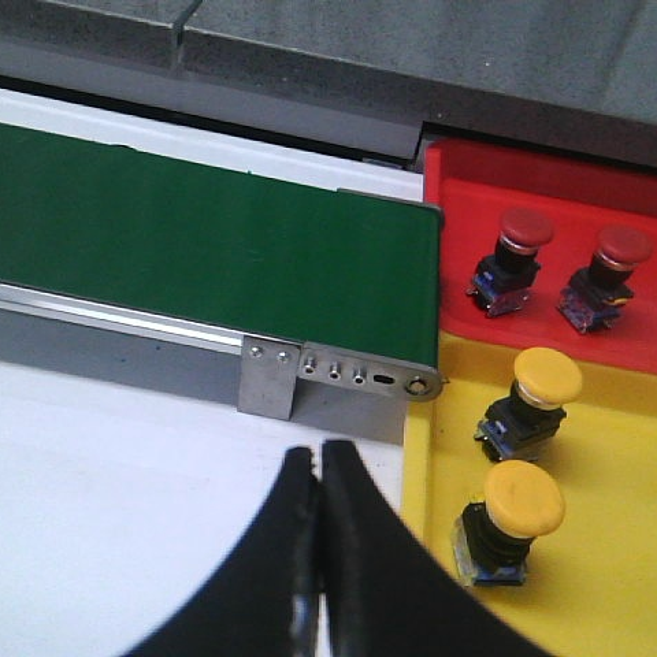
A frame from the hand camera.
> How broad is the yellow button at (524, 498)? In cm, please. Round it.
about 4 cm
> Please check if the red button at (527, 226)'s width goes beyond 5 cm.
no
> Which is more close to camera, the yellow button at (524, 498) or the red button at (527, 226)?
the yellow button
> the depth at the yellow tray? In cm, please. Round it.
about 37 cm
